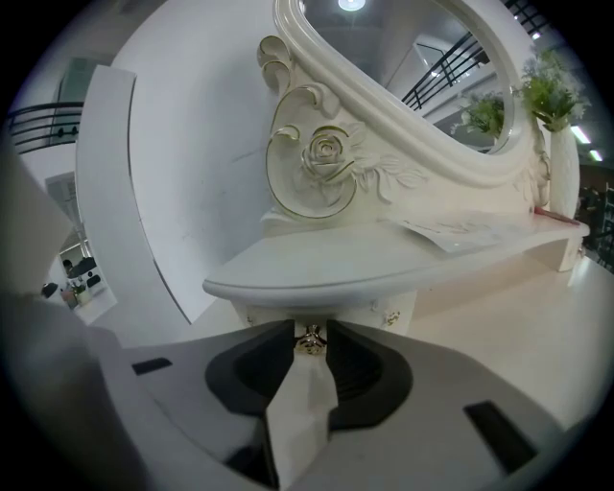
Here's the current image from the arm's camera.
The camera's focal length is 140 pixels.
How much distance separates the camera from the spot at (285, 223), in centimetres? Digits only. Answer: 20.1
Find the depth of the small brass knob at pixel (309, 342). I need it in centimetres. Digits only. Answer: 10.5
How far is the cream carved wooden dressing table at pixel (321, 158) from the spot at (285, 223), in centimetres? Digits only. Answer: 9.8
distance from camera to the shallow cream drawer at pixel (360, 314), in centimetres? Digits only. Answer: 10.6
